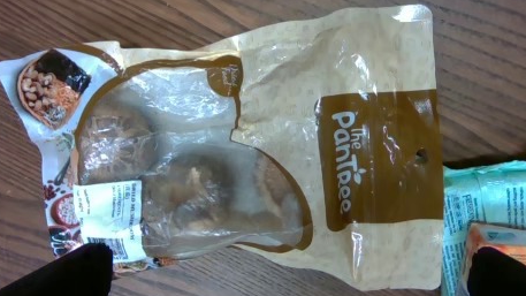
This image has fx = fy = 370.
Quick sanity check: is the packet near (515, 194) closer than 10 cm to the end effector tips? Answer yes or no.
No.
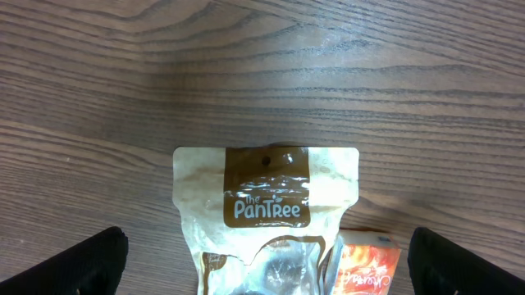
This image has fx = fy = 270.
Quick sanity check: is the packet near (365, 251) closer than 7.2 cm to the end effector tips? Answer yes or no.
No.
